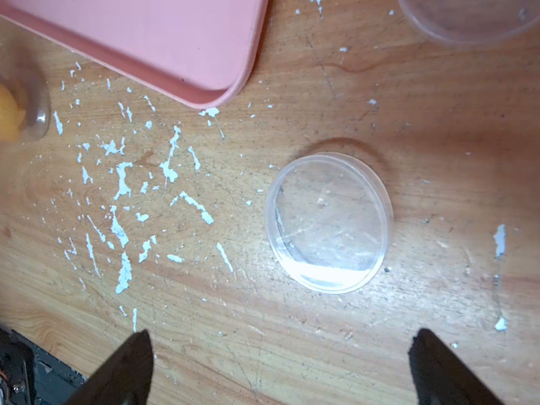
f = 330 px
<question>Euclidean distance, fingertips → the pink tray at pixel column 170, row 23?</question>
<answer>187 mm.</answer>
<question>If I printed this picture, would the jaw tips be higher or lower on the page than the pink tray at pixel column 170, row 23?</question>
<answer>Lower.</answer>
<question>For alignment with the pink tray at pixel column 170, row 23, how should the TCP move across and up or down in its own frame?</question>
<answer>Left: 73 mm; up: 67 mm.</answer>
